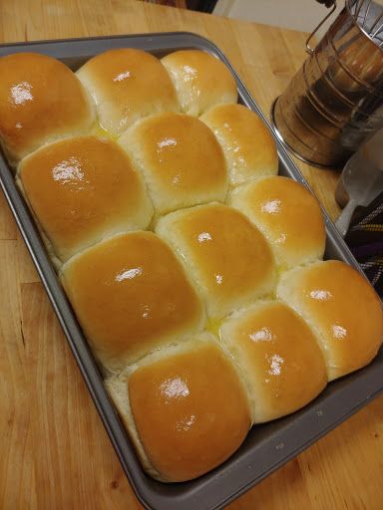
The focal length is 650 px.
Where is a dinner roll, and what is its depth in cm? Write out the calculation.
Location: (184, 409)
Edge pixels: (182, 480), (186, 343)
Size in the image = √((186 − 182)² + (480 − 343)²) = 137 px
Real size ≈ 9.3 cm
Depth = focal length × real size ÷ size in the image = 650 × 9.3 ÷ 137 = 44.1 cm
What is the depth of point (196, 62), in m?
0.59
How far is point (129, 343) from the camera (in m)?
0.45
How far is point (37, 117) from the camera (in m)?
0.49
